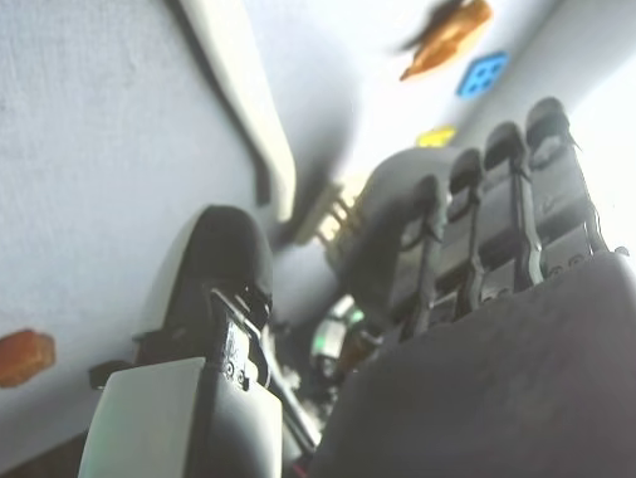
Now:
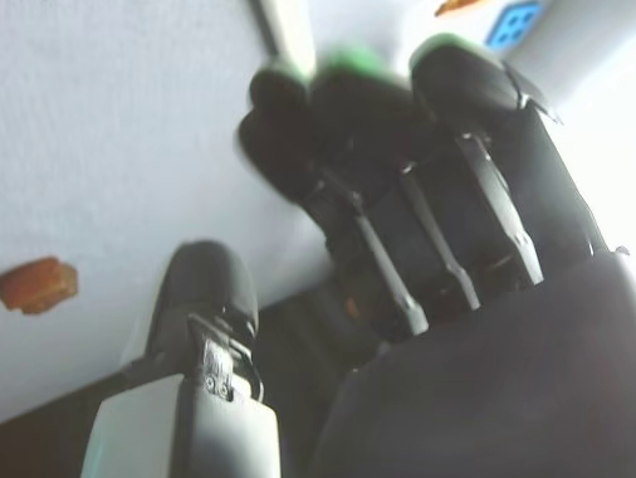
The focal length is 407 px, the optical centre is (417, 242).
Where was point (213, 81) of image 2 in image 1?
[180, 158]
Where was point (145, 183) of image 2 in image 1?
[119, 253]
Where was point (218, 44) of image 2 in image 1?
[182, 127]
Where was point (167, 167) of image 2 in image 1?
[141, 237]
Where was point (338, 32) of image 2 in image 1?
[304, 102]
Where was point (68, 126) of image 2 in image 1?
[35, 214]
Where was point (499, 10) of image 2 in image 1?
[466, 65]
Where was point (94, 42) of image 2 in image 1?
[56, 140]
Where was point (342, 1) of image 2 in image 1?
[305, 77]
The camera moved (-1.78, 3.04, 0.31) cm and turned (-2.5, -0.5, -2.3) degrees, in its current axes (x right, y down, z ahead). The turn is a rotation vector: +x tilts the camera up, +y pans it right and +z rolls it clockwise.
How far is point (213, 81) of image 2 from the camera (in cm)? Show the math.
In image 1: (180, 158)
Lens distortion: small
Corrected for the turn = (180, 158) rotated by (2.5, 0.5, 2.3) degrees = (186, 130)
Parallax in y = 130 - 81 = 49 px
Pixels from centre = 130 - 242 = -112 px
Depth = (focal length * move down - pixels from centre * move ahead) / parallax = (407 * 3.04 - (-112) * 0.31) / 49 = (1237.28 - (-34.72)) / 49 = 1272 / 49 = 26.0 cm
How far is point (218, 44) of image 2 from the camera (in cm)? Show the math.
In image 1: (182, 127)
Lens distortion: small
Corrected for the turn = (182, 127) rotated by (2.5, 0.5, 2.3) degrees = (189, 99)
Parallax in y = 99 - 44 = 55 px
Pixels from centre = 99 - 242 = -143 px
Depth = (focal length * move down - pixels from centre * move ahead) / parallax = (407 * 3.04 - (-143) * 0.31) / 55 = (1237.28 - (-44.33)) / 55 = 1281.61 / 55 = 23.3 cm
